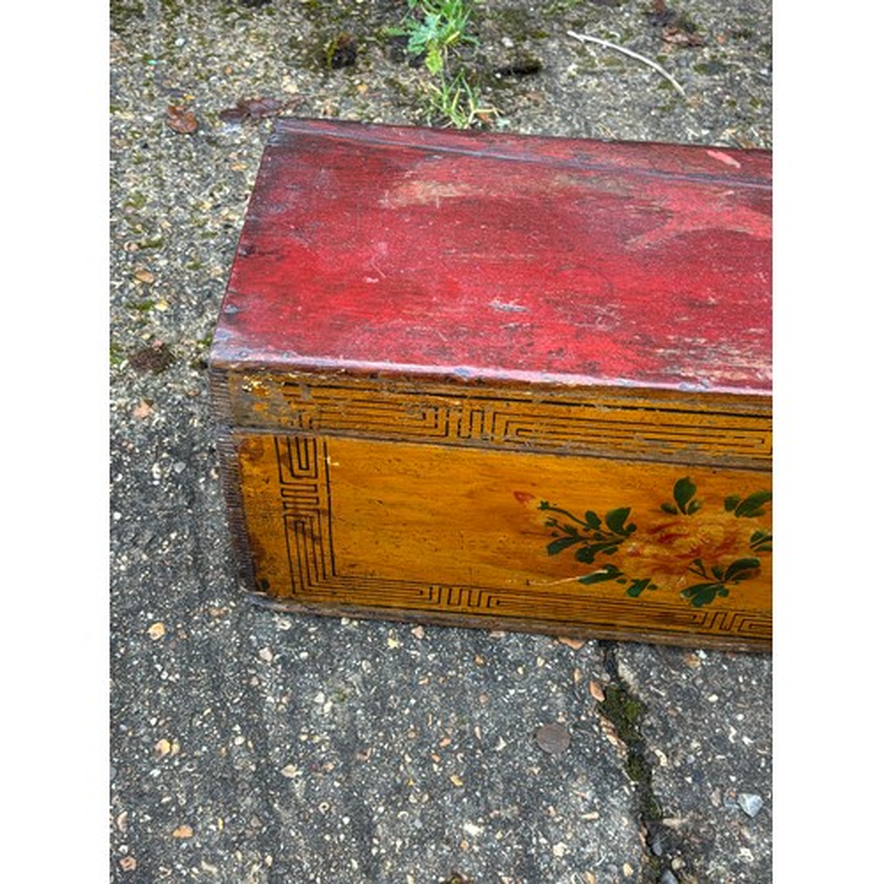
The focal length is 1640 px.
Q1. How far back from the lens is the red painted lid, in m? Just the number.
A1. 1.21

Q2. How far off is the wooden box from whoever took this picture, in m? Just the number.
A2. 1.12

